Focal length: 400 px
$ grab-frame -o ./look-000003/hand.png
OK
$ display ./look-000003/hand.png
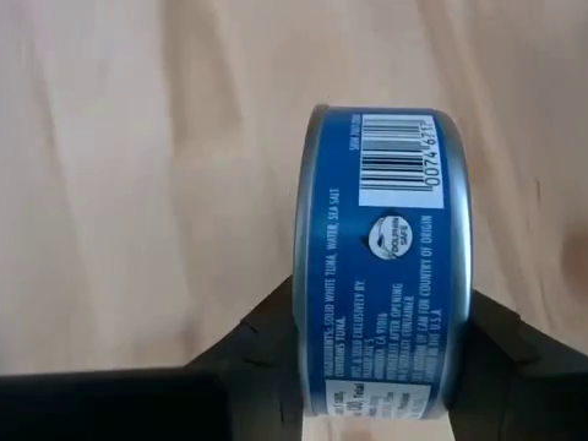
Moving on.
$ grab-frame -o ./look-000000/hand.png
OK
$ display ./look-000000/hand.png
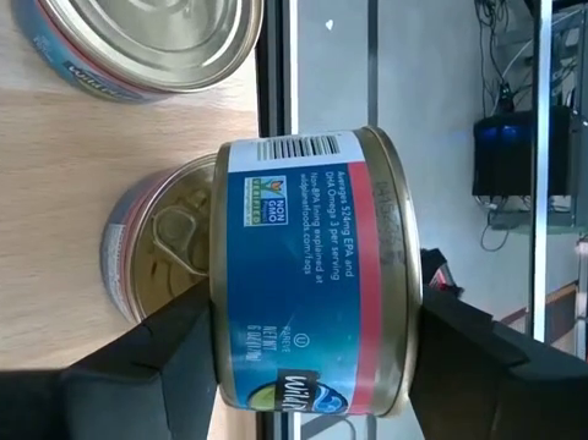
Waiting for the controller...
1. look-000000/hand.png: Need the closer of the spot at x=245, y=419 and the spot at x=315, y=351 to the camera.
the spot at x=315, y=351
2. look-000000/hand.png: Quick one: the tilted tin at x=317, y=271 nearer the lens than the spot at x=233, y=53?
yes
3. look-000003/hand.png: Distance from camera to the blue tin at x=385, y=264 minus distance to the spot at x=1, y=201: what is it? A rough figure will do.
-5 in
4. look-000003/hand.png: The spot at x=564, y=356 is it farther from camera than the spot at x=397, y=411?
no
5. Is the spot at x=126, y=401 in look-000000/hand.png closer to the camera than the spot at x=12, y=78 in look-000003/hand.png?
yes
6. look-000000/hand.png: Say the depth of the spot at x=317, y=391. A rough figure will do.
4 in
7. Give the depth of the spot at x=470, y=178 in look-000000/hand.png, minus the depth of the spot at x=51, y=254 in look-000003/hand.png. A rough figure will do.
86 in
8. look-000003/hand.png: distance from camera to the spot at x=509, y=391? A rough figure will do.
2 in
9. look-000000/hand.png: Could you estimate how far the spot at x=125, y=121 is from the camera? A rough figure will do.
7 in
